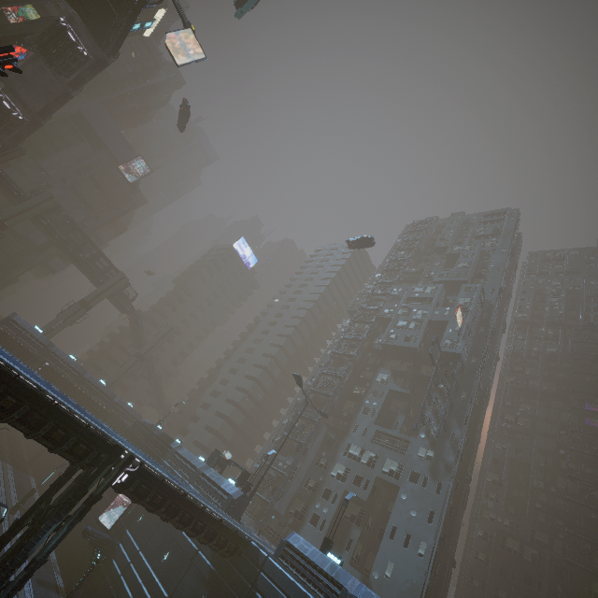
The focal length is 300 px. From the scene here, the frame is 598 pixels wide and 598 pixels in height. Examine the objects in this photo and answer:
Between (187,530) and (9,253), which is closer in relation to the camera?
(187,530)

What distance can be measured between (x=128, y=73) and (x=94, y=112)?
19995 millimetres

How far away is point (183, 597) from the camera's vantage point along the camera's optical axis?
22016 millimetres

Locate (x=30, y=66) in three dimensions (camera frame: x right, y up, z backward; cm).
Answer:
(-3260, 2817, -3628)

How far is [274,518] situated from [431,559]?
18822 millimetres

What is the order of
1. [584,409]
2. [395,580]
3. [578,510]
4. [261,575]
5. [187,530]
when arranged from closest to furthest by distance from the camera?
[187,530] < [261,575] < [395,580] < [578,510] < [584,409]

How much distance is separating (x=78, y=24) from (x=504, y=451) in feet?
283

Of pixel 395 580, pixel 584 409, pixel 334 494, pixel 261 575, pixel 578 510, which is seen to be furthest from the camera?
pixel 584 409

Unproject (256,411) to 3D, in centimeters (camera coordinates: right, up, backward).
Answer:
(-858, -2272, -6034)

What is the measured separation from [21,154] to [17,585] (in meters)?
53.0

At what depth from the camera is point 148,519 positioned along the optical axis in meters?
28.7

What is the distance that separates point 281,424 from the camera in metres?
48.6

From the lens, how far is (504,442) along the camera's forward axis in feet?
178

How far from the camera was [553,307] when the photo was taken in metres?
69.4

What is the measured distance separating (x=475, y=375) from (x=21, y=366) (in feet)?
150

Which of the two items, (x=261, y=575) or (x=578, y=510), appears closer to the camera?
(x=261, y=575)

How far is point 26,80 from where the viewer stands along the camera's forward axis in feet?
122

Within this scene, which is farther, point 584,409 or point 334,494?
point 584,409

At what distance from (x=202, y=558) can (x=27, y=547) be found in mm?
13858

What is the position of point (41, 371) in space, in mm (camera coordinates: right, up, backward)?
(-34976, -9839, -40625)

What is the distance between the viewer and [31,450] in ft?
164

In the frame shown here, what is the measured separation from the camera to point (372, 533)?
116ft

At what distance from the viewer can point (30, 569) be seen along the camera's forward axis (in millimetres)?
13953
